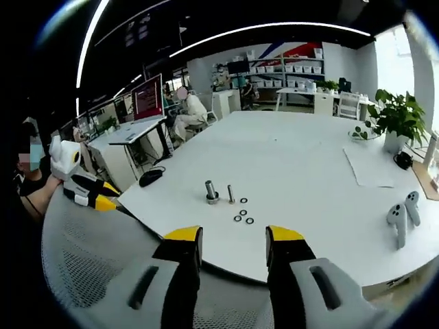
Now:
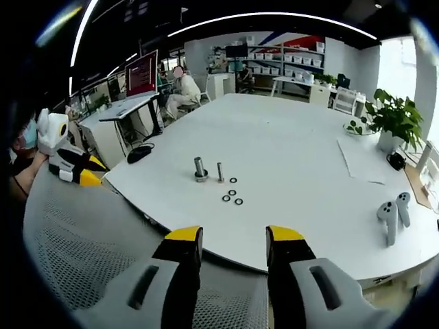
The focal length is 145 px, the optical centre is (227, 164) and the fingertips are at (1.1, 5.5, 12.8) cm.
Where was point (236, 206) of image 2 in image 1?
[247, 225]
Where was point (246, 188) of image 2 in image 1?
[257, 206]
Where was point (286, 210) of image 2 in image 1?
[295, 224]
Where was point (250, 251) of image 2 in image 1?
[259, 267]
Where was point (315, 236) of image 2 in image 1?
[324, 246]
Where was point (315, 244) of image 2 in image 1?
[323, 254]
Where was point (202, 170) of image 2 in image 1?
[213, 192]
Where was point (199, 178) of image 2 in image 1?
[210, 200]
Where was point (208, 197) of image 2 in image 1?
[220, 218]
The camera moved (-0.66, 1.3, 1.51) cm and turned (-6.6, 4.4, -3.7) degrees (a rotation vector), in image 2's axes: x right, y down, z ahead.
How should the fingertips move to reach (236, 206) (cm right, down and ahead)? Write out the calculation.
Match in image 1: (247, 225)
Lens distortion: small
With the camera's turn undone = (247, 225) rotated by (6.6, -4.4, 3.7) degrees = (232, 207)
Parallax in x = 232 − 236 = -4 px, too small to triangulate
Depth ≈ 31.9 cm
Right of the camera ≈ 1.9 cm
Down from the camera ≈ 9.4 cm
Offset = (right, down, depth) − fingertips = (1.9, 9.4, 31.9) − (1.1, 5.5, 12.8) = (0.8, 3.9, 19.1) cm
Between the fingers? no
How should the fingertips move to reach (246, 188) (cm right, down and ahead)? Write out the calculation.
Match in image 1: (257, 206)
Lens distortion: small
With the camera's turn undone = (257, 206) rotated by (6.6, -4.4, 3.7) degrees = (243, 189)
Parallax in x = 243 − 246 = -3 px, too small to triangulate
Depth ≈ 35.6 cm
Right of the camera ≈ 4.6 cm
Down from the camera ≈ 6.1 cm
Offset = (right, down, depth) − fingertips = (4.6, 6.1, 35.6) − (1.1, 5.5, 12.8) = (3.5, 0.6, 22.8) cm
Between the fingers? no
